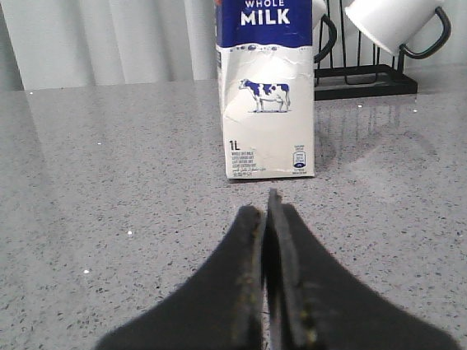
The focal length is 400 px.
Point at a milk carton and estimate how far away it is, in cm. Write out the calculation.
Position in the image: (266, 75)
Endpoints: (217, 69), (312, 68)
Size in the image = sqrt((312 - 217)^2 + (69 - 68)^2) = 95 px
Physical size: about 7.2 cm
Distance from the camera = focal length * physical size / size in the image = 400 * 7.2 / 95 = 30.3 cm
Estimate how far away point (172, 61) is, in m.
0.715
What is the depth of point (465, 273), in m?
0.230
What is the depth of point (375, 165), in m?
0.360
